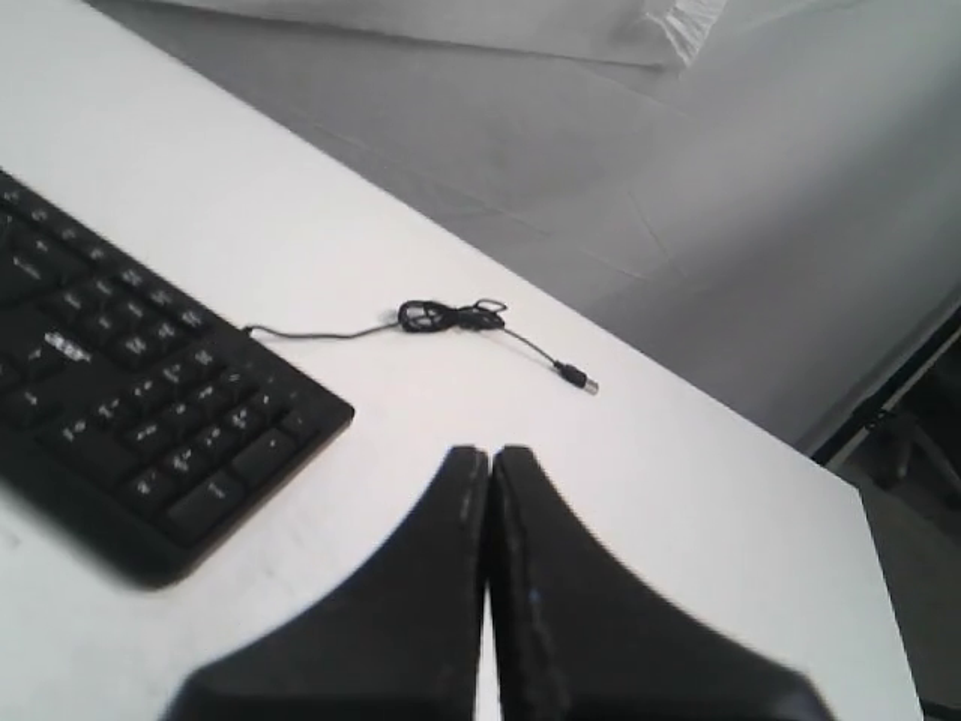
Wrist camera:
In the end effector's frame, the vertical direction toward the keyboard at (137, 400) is down.
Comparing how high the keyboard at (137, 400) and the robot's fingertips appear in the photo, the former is higher.
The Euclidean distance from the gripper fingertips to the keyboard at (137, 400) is 0.24 m.
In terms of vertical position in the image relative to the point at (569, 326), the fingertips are further down.
